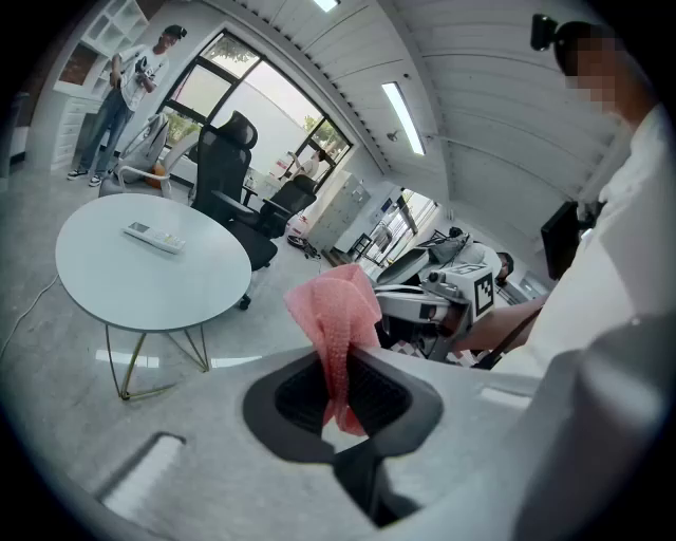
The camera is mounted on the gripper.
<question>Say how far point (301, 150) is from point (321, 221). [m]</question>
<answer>1.5 metres</answer>
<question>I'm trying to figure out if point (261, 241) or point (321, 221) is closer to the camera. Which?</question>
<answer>point (261, 241)</answer>
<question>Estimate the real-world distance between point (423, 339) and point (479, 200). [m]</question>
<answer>3.4 metres</answer>
